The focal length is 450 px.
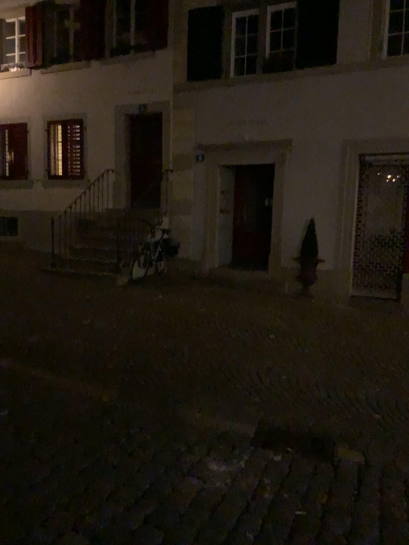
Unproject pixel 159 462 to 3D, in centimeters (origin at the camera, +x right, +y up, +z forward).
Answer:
(-26, -116, 269)

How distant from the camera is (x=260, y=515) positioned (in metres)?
2.27

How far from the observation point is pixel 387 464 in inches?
117

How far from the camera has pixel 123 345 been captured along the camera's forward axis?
4.96 meters

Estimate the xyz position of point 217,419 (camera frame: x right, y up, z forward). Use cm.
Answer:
(10, -114, 337)

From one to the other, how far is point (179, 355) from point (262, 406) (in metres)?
1.32

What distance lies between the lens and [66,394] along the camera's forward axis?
3553mm

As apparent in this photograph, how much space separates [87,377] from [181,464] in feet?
5.10

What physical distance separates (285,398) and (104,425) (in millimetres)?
1626

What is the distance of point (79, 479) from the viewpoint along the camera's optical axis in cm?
241

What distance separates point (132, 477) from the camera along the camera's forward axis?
8.16 feet

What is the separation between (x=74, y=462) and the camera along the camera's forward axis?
2.57 metres

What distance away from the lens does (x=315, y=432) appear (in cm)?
334

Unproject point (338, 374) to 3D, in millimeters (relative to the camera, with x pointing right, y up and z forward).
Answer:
(1369, -1098, 4598)

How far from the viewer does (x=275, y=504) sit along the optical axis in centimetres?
239
